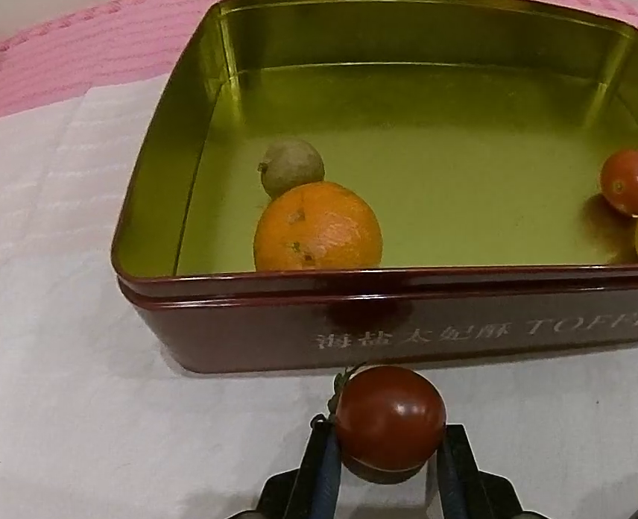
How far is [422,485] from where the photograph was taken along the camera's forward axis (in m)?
0.119

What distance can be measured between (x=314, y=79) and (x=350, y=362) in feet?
0.536

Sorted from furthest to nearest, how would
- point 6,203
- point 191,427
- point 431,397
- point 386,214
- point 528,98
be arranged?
point 528,98
point 6,203
point 386,214
point 191,427
point 431,397

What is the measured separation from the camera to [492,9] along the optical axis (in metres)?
0.208

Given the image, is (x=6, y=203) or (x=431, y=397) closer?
(x=431, y=397)

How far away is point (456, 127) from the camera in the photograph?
20.9 cm

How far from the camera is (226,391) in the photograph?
0.460ft

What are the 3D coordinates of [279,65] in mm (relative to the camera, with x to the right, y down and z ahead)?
(-25, -109, 243)

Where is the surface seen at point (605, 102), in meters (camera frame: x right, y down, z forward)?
(0.167, -0.101, 0.227)

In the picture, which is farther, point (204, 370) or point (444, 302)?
point (204, 370)

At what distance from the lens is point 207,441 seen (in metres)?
0.131

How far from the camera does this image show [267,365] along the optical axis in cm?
13.8

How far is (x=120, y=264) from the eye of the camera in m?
0.112

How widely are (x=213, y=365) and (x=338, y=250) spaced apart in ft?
0.172

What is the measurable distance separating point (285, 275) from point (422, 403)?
0.045m

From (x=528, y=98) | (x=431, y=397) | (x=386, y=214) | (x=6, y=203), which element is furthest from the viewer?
(x=528, y=98)

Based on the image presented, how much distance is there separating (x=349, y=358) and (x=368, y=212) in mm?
44

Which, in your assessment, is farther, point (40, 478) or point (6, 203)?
point (6, 203)

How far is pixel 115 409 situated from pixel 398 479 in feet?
0.312

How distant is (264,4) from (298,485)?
0.219 m

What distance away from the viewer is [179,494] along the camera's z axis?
0.122 metres

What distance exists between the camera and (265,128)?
21.4 cm

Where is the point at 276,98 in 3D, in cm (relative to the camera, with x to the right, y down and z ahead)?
(-2.4, -8.4, 22.9)
